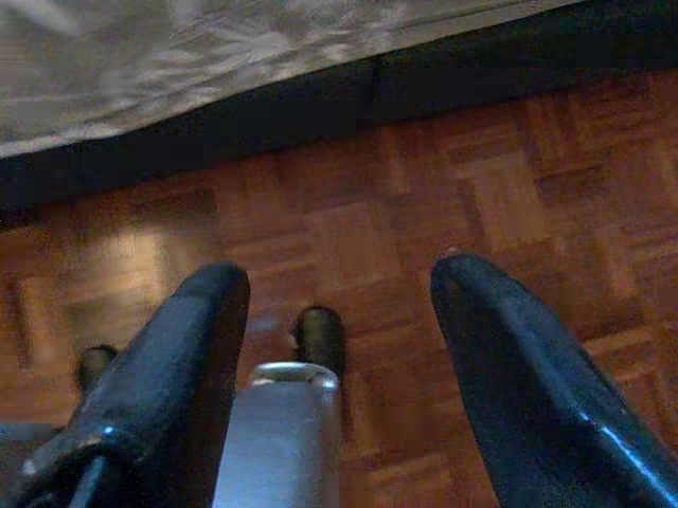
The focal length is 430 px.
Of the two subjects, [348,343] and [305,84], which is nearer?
[305,84]

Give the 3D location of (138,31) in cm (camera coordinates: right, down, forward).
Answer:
(-15.4, -16.3, 31.5)

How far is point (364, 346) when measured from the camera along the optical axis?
0.658m

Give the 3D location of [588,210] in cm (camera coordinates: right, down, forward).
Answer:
(40.7, -6.2, 69.4)

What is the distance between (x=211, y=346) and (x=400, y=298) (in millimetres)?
615

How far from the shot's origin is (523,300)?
73 mm

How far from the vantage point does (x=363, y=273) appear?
0.664m

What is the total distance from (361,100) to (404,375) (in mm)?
415

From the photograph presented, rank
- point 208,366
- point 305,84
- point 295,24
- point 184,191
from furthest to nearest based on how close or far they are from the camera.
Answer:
point 184,191 > point 305,84 > point 295,24 > point 208,366

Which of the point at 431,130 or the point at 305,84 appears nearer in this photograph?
the point at 305,84

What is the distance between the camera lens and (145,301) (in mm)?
639

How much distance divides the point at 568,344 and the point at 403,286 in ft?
2.002

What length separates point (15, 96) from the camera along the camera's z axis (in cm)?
33.2

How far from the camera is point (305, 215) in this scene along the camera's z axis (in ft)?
2.163

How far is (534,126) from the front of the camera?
689 mm

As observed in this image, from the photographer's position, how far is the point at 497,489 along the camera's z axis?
76mm

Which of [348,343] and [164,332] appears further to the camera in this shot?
[348,343]

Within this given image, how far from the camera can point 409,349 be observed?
66.3 centimetres

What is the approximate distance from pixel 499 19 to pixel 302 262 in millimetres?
410

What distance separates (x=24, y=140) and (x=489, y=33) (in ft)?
1.626

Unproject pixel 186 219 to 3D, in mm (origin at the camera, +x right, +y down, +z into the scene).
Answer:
(-238, -43, 646)

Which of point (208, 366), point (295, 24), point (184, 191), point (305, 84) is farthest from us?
point (184, 191)

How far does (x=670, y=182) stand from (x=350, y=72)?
59.5cm
